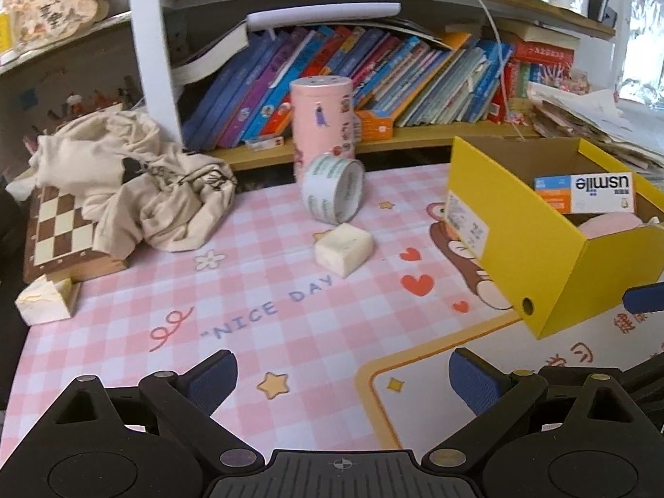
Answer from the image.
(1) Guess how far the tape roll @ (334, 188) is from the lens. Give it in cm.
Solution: Around 39.2 cm.
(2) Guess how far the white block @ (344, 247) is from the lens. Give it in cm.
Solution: Around 36.7 cm.
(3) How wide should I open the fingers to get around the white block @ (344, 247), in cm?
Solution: That'd be about 5.9 cm.
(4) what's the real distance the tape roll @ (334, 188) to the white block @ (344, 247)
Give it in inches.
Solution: Somewhere around 2.8 in.
